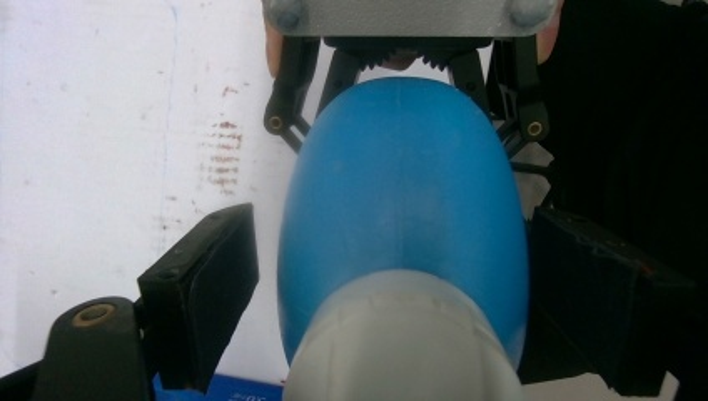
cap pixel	(398, 343)
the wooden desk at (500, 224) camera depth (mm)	Not visible
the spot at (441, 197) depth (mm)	79
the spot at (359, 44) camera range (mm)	148
